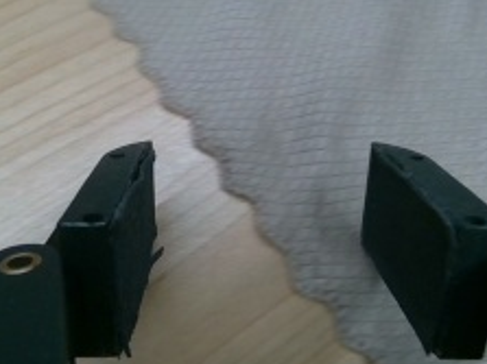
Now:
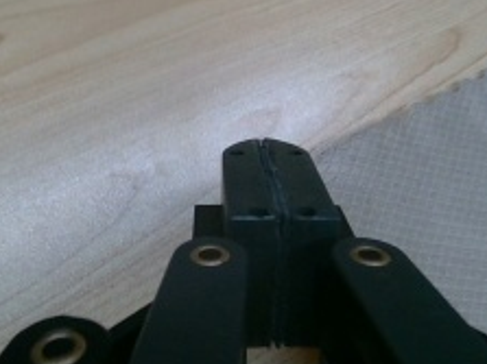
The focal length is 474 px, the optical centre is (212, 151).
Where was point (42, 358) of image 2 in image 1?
on the gripper
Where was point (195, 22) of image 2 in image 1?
out of view
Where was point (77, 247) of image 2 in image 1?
out of view
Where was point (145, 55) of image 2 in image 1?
out of view
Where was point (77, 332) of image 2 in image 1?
on the gripper
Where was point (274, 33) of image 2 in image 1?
out of view
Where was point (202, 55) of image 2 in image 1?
out of view
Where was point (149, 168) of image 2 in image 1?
out of view
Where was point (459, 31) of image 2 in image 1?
out of view
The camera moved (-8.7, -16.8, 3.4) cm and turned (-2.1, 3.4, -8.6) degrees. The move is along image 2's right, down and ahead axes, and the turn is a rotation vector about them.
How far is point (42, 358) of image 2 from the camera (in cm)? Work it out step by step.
Same point in image 1: it moves with the camera, so can't triangulate
Depth by eye ≈ 5.8 cm
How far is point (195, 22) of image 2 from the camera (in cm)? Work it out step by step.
Same point in image 1: out of view, so can't triangulate
Depth by eye ≈ 16.4 cm
